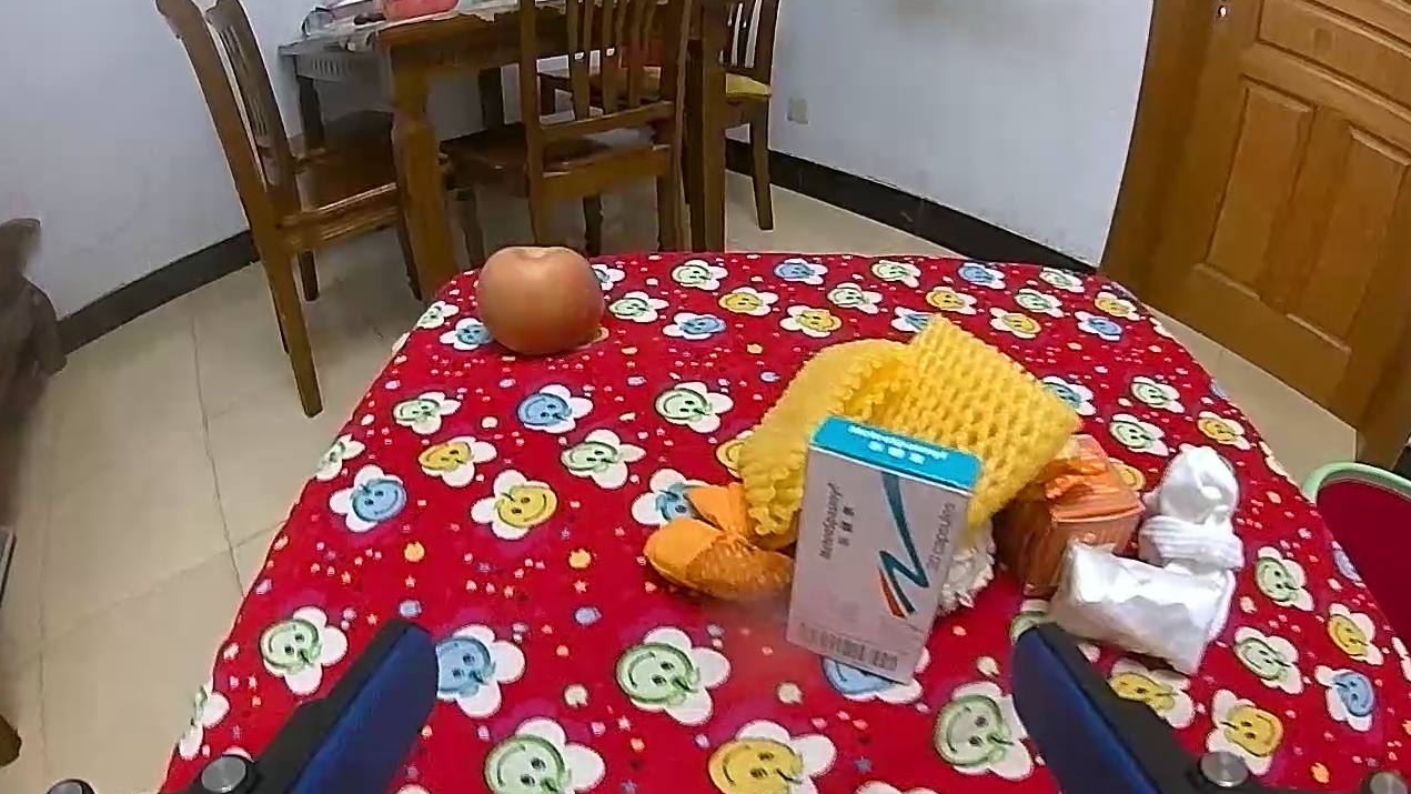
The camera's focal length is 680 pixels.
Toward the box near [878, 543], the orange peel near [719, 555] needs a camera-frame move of 0.048 metres right, 0.011 metres up and 0.040 metres back.
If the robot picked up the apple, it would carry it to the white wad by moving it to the right in the frame.
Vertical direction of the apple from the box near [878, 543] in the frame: up
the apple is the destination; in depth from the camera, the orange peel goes farther
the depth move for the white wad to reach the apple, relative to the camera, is farther
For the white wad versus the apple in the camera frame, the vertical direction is down.
